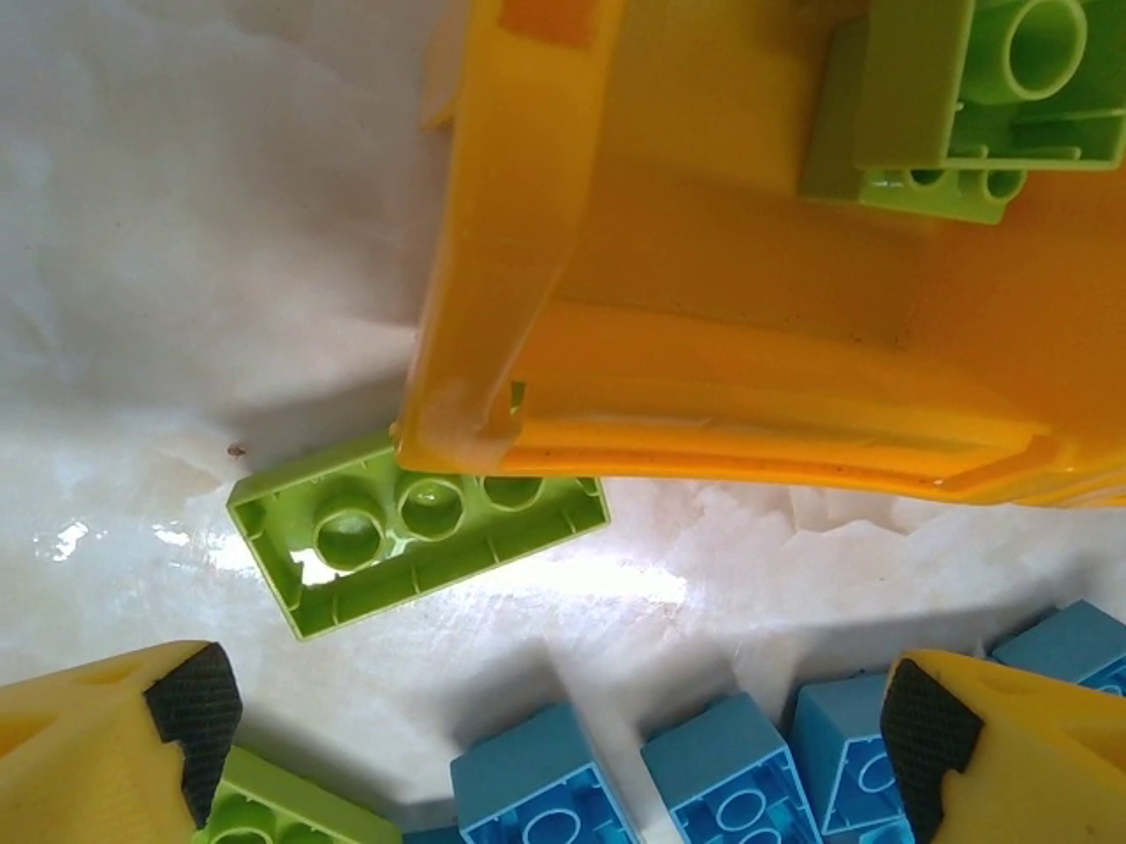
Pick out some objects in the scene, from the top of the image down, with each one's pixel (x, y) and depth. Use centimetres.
- green toy brick: [947, 83], 9.5 cm
- green toy brick: [831, 174], 12.6 cm
- orange plastic bin: [632, 275], 13.4 cm
- green toy brick: [342, 535], 13.0 cm
- blue toy brick: [1079, 644], 18.7 cm
- blue toy brick: [838, 746], 16.7 cm
- blue toy brick: [725, 774], 15.8 cm
- blue toy brick: [541, 781], 14.6 cm

